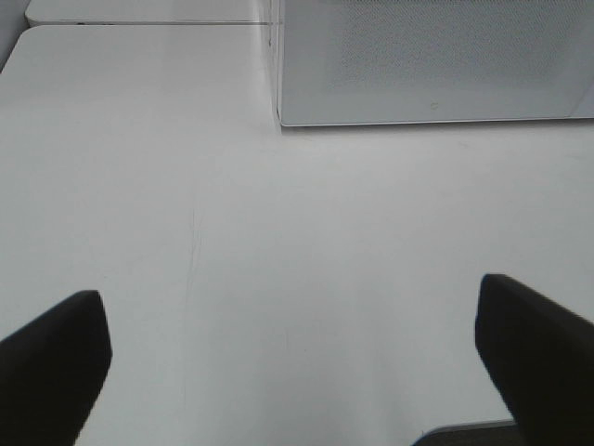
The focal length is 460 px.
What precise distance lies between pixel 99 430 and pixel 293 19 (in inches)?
14.35

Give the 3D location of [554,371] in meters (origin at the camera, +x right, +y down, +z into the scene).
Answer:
(0.051, 0.033, 0.091)

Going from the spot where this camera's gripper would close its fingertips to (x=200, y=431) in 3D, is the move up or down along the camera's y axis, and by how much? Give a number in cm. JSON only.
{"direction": "down", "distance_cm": 13.1}

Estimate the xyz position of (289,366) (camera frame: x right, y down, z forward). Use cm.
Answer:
(-0.5, 12.8, 36.0)

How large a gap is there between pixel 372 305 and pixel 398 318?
24mm

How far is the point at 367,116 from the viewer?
0.511m

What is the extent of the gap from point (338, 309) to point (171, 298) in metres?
0.143

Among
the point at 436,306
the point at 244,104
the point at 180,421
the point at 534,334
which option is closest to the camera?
the point at 534,334

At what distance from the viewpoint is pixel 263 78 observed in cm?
59.3

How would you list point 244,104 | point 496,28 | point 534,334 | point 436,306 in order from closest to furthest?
1. point 534,334
2. point 436,306
3. point 496,28
4. point 244,104

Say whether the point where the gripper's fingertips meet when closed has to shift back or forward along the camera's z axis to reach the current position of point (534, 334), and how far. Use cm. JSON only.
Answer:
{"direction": "back", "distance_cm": 2.4}

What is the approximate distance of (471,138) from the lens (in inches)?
20.82

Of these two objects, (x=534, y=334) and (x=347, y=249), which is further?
(x=347, y=249)

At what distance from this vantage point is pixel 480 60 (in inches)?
18.29

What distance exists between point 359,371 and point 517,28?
1.138 ft

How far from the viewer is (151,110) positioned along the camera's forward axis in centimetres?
54.8

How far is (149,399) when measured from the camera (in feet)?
1.122

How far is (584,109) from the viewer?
1.725 ft

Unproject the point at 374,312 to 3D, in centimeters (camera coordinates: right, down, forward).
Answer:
(6.7, 9.4, 39.0)

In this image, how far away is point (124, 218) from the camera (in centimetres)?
44.5

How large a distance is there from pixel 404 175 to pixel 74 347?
1.397 feet

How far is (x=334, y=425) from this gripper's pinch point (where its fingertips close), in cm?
25.1

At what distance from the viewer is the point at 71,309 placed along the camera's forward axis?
0.342ft

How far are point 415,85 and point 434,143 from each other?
0.075 metres

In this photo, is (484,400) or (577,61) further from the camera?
(577,61)

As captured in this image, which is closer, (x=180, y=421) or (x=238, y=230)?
(x=180, y=421)

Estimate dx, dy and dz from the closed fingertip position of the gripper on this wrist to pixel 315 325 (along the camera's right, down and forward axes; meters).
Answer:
(0.017, 0.071, 0.261)
